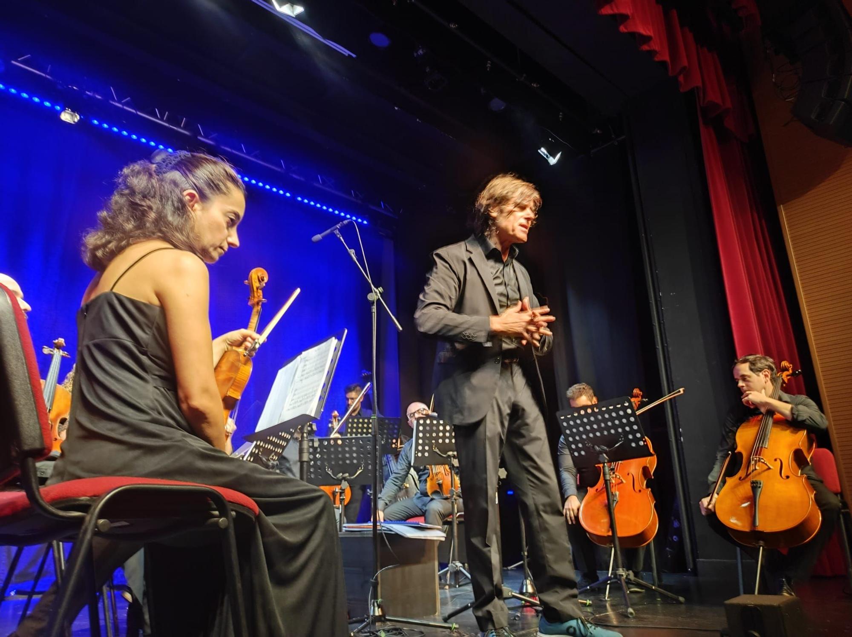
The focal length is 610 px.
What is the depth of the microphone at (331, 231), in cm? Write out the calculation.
Edges: (311, 240), (352, 219)
Actual span across the line of sight: about 36.5 cm
Span in pixels = sqrt((352 - 311)^2 + (240 - 219)^2) = 46 px
Depth = focal length * actual span / span in pixels = 610 * 36.5 / 46 = 484.0 cm
